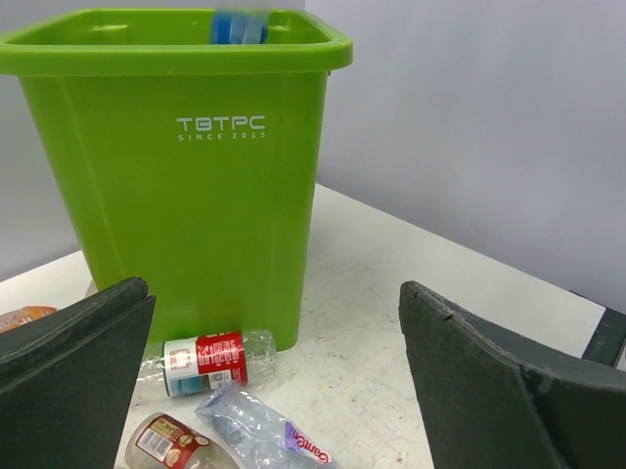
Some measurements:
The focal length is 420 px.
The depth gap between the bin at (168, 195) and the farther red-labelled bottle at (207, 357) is 72 millimeters.
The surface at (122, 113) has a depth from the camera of 340 millimeters.
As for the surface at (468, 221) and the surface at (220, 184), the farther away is the surface at (468, 221).
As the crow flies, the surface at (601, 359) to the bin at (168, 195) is 590 millimeters.
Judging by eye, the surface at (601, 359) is 581 millimeters from the camera.
